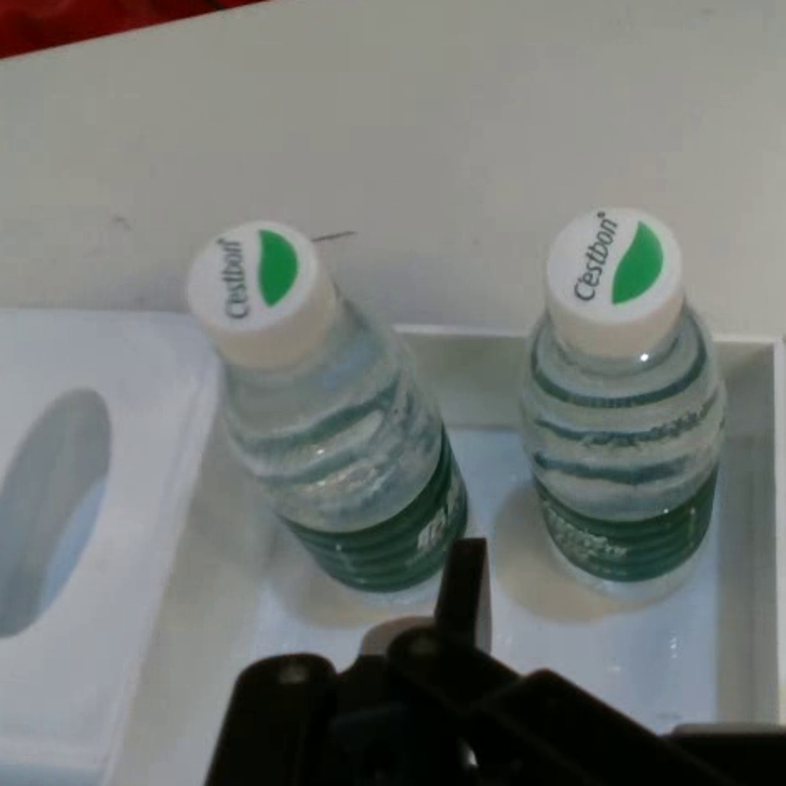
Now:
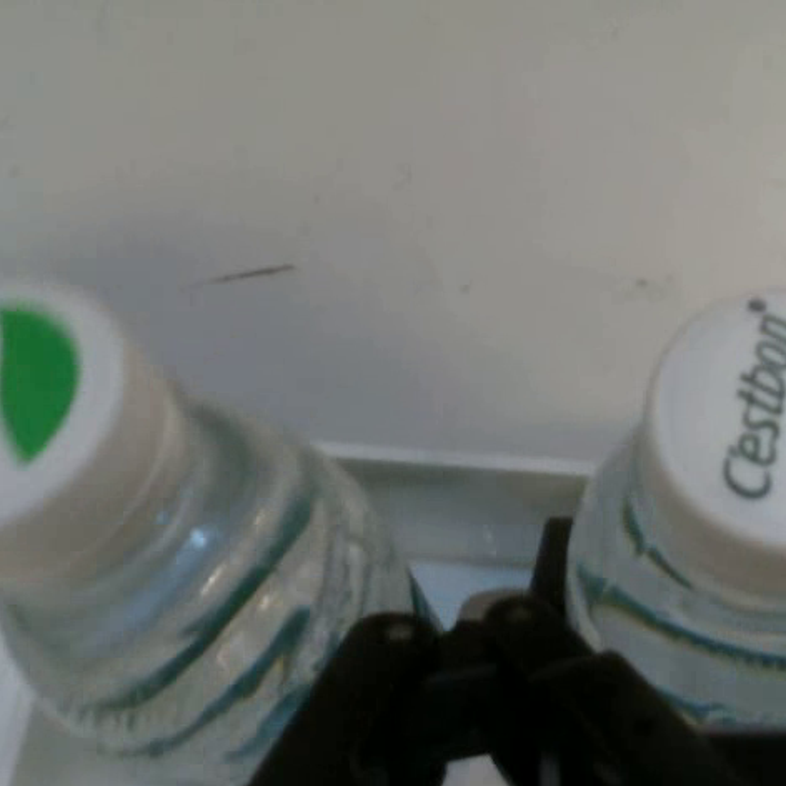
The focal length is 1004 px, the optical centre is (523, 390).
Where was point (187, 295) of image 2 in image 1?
hidden
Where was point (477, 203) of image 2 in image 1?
[486, 182]
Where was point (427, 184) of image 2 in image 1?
[449, 169]
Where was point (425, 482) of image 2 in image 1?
[440, 352]
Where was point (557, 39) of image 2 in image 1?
[546, 58]
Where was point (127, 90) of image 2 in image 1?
[229, 110]
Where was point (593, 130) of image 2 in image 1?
[572, 125]
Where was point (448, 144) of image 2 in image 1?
[465, 139]
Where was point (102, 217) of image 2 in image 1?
[215, 202]
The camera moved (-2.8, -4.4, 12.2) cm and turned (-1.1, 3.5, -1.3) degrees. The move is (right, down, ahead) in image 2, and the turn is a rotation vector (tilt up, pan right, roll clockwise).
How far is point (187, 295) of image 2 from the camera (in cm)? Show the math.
Same point in image 1: hidden, so can't triangulate
Estimated depth ≈ 34.8 cm
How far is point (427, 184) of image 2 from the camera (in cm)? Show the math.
Same point in image 1: (449, 169)
Lens distortion: small
Without the rotation = (449, 169) rotated by (1.1, -3.5, 1.3) degrees = (392, 145)
Shift in y = 145 - 184 = -39 px
Pixels from centre = 145 - 390 = -245 px
Depth = (focal length · move down - pixels from centre · move ahead) / shift = (1004 · (-4.4) - (-245) · 12.2) / (-39) = (-4417.6 - (-2989)) / (-39) = -1428.6 / (-39) = 36.6 cm
